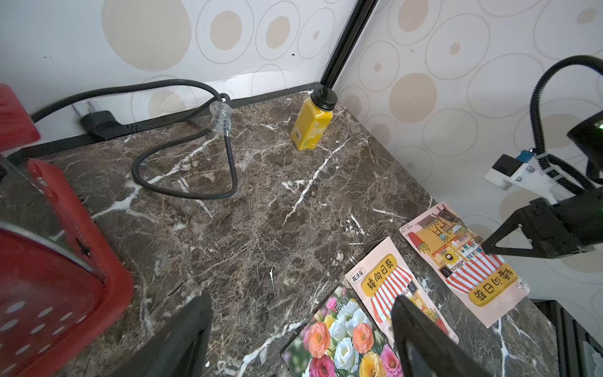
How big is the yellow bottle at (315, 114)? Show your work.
Real size ≈ 11.1 cm
Edges: (298, 149), (328, 88)
Apparent size = √((328 − 298)² + (149 − 88)²) = 68 px
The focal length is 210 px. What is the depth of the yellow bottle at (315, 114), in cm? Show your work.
Depth = focal length × real size / apparent size = 210 × 11.1 / 68 = 34.3 cm
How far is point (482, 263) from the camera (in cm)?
34.8
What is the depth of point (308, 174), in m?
0.383
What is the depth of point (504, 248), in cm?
32.4
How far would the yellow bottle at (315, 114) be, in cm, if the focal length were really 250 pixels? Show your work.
Depth = focal length × real size / apparent size = 250 × 11.1 / 68 = 40.8 cm
